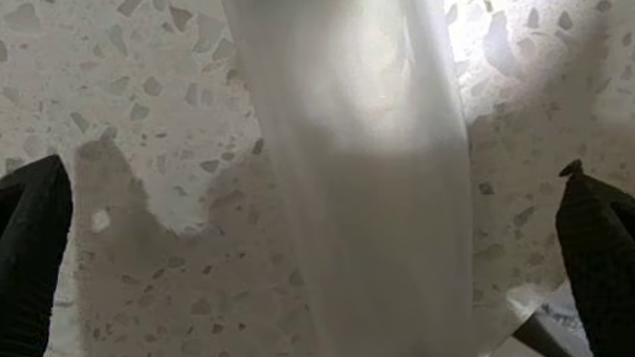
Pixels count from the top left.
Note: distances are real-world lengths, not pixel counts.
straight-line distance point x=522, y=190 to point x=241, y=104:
5.9 centimeters
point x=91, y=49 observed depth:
13.7 centimeters
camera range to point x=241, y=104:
14.6 centimeters
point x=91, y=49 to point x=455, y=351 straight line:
8.8 centimeters
